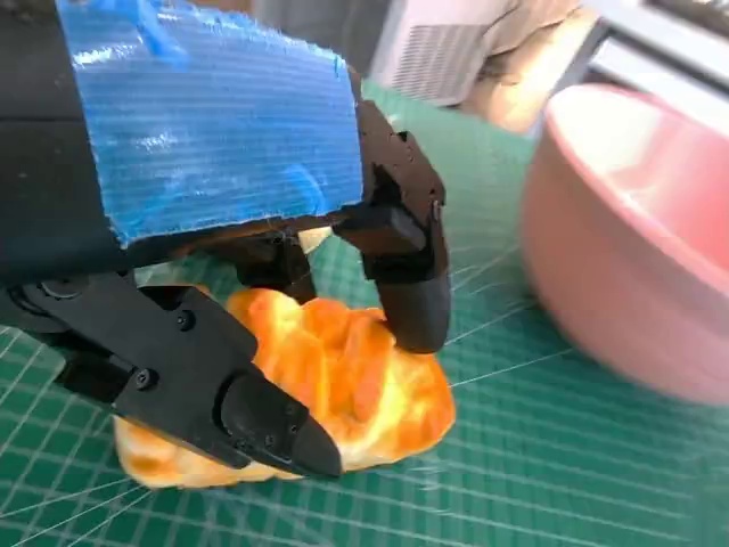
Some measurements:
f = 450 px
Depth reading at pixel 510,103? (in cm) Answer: 228.1 cm
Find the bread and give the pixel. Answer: 341,388
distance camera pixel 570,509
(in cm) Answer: 18.1 cm
